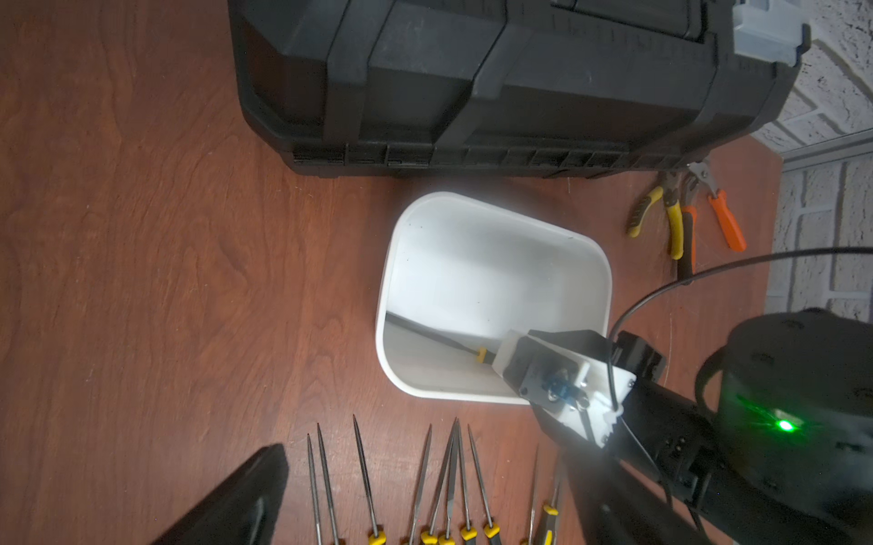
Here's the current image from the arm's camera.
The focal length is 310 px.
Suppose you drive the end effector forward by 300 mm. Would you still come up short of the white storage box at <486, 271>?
No.
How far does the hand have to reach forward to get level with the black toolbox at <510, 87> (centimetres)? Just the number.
12.9
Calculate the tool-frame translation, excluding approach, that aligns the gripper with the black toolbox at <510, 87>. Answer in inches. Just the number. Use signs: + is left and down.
[-1.7, -3.9]
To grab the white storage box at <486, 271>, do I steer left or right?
right
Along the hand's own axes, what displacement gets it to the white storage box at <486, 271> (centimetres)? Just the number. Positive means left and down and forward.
[-6.4, 6.0, 24.9]
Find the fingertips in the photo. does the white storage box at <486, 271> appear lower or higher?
Higher.
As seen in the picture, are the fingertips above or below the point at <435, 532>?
Above.
